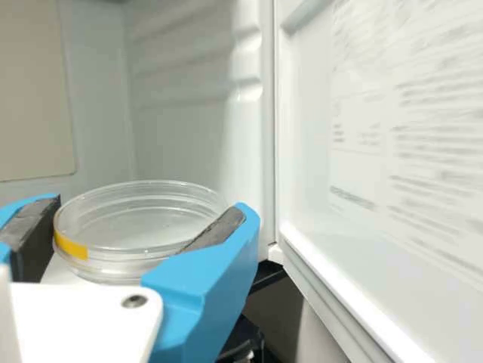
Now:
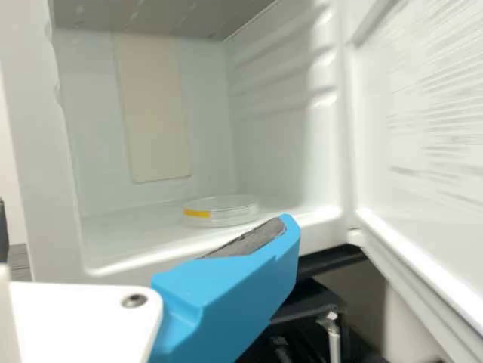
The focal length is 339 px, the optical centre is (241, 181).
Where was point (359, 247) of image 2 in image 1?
[279, 264]
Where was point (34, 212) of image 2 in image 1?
out of view
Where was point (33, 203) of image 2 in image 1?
out of view
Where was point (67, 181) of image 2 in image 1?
out of view
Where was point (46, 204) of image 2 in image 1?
out of view
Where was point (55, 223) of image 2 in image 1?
out of view
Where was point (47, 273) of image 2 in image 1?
out of view
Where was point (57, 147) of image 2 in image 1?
out of view
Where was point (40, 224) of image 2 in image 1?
out of view
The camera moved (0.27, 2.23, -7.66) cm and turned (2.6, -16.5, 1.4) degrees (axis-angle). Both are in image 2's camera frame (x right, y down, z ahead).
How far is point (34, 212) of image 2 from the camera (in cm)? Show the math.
Match in image 1: out of view, so can't triangulate
Depth by eye: about 25.3 cm
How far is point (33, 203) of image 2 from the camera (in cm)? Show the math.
Match in image 1: out of view, so can't triangulate
Depth by eye: about 25.2 cm
